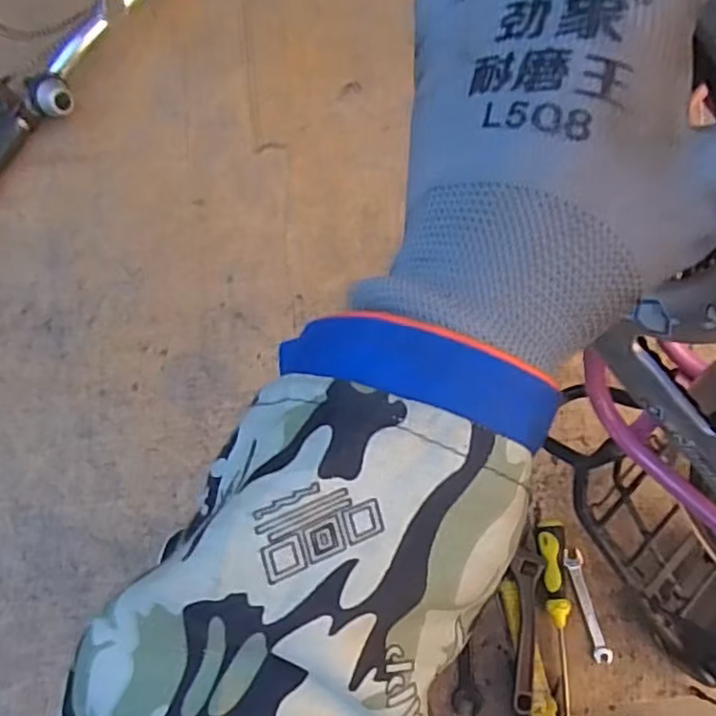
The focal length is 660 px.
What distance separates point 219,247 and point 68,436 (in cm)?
28.6

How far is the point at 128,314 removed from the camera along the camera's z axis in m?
0.798

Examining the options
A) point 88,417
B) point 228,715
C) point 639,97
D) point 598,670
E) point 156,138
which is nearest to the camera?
point 228,715

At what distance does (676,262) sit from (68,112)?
78.7 centimetres

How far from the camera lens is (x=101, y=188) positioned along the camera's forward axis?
81.4cm

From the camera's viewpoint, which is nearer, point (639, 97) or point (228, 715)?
point (228, 715)

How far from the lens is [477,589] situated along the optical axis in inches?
6.72

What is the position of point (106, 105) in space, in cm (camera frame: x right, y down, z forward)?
(-29.1, -28.1, 83.4)

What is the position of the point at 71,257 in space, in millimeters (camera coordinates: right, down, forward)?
(-329, -106, 796)

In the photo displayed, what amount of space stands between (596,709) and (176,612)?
0.719 m

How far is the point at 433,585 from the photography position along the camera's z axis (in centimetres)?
16.1

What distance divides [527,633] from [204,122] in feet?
2.316

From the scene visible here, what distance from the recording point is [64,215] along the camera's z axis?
2.639 ft

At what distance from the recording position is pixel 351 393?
168 mm

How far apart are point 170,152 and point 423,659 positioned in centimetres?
78.5

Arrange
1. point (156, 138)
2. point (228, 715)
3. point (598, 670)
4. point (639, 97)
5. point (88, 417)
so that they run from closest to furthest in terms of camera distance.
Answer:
point (228, 715) → point (639, 97) → point (598, 670) → point (88, 417) → point (156, 138)

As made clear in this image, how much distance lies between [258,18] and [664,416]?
29.69 inches

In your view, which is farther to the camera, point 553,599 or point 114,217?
point 114,217

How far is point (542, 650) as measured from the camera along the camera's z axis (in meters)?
0.694

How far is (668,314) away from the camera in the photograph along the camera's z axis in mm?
319

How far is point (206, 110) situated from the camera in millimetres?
864

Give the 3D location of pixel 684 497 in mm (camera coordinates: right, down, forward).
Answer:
(232, 102, 454)

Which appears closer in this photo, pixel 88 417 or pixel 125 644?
pixel 125 644
